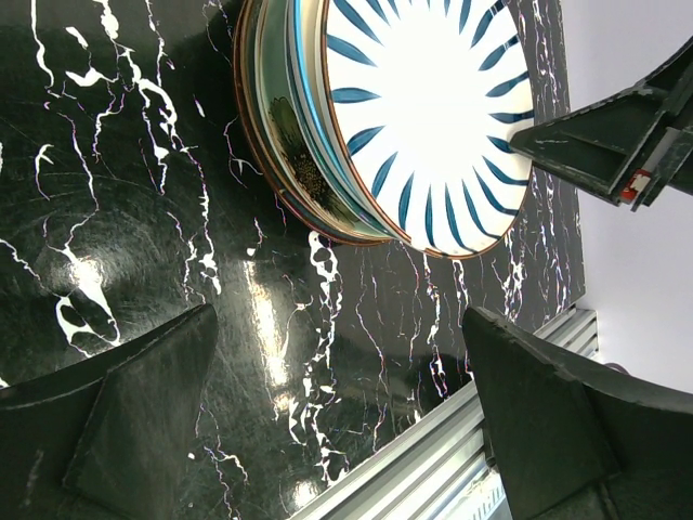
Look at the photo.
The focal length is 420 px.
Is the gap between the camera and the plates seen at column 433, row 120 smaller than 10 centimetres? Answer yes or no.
No.
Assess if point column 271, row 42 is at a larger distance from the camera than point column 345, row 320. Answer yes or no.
No.
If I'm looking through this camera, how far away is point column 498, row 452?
It's roughly 11.8 centimetres from the lens.
